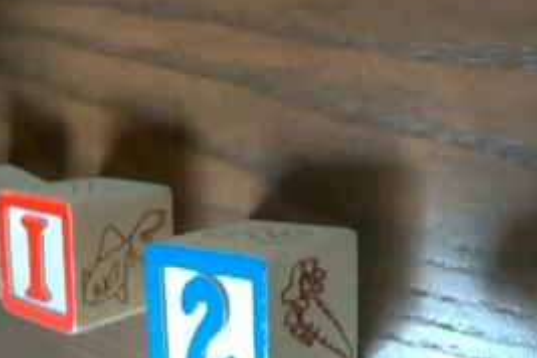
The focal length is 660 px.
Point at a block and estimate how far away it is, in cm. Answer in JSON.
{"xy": [252, 280], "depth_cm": 10.7}
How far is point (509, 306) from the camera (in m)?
0.113
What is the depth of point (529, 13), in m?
0.105
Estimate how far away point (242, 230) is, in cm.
13.0
